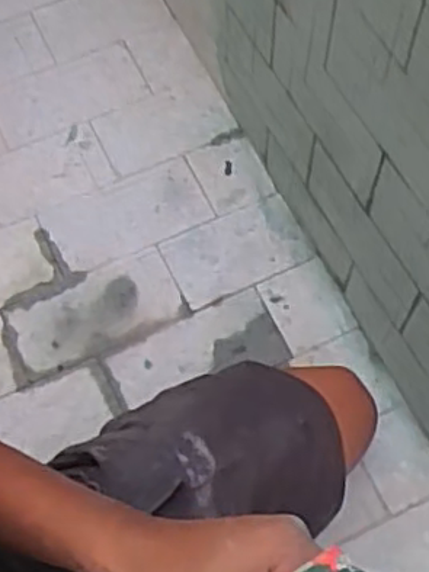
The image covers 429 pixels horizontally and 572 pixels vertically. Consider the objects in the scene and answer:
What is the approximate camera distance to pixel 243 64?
1.055 metres

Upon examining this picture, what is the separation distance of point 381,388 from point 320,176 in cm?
25.3

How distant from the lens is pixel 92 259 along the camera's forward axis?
3.482ft

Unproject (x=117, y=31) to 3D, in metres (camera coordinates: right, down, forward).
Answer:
(-0.144, -0.375, 1.238)

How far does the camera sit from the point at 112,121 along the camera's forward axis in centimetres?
117.3

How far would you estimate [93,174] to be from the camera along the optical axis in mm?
1122

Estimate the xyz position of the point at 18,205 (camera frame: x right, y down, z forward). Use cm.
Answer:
(-25.9, -10.6, 110.3)

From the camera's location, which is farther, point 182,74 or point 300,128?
point 182,74

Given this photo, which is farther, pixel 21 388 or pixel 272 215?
pixel 272 215

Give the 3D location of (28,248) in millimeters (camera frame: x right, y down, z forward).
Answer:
(-239, -48, 1077)

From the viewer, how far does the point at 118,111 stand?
117.8 centimetres

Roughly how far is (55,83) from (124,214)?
251 millimetres

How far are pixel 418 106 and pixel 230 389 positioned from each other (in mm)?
310

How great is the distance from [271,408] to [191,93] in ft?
1.888

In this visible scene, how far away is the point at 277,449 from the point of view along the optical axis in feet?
2.381

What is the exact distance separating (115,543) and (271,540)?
78 millimetres

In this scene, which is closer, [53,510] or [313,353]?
[53,510]

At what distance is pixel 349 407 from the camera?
2.883ft

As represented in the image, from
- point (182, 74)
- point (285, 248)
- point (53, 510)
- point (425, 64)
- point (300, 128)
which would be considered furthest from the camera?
point (182, 74)

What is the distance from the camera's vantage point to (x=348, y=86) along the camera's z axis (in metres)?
0.753

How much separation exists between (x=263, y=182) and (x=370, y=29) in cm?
43.5

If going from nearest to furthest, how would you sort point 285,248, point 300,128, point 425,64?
point 425,64 < point 300,128 < point 285,248

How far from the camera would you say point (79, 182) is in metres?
1.122
